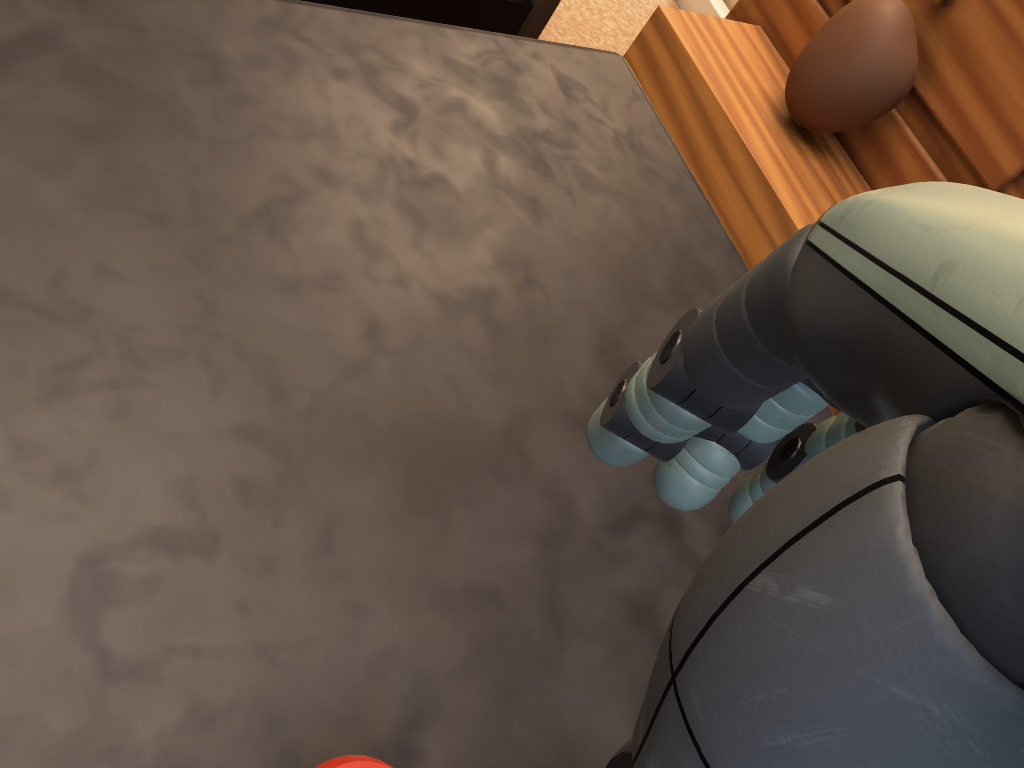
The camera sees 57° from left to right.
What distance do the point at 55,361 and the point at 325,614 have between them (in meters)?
0.144

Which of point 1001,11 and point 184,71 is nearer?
point 184,71

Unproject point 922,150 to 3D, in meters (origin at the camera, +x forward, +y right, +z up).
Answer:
(1.439, 0.631, 0.359)

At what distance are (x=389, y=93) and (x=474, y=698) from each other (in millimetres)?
352

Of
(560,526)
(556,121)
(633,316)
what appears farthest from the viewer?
(556,121)

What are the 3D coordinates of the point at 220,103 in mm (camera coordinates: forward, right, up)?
(483, -150, 145)

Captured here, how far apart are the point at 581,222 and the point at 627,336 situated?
0.084 metres

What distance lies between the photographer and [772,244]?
1371mm

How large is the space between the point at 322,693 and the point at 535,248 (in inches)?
11.25

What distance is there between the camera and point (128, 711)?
1.019 feet

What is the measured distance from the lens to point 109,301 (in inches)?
15.36

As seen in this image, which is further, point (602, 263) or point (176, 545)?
point (602, 263)

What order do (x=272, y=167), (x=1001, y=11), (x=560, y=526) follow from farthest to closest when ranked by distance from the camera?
(x=1001, y=11) > (x=272, y=167) > (x=560, y=526)

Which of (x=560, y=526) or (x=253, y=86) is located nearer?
(x=560, y=526)

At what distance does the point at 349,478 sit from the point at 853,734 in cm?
32.6

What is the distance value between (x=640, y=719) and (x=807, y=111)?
146.0cm

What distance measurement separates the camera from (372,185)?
0.503m

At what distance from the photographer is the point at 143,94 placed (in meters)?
0.461

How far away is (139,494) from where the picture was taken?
0.352 meters

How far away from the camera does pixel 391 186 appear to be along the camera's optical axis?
20.08 inches

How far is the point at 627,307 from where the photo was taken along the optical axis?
54.9 cm

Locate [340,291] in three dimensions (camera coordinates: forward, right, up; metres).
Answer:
(0.452, -0.083, 0.045)

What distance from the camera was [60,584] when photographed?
1.056ft
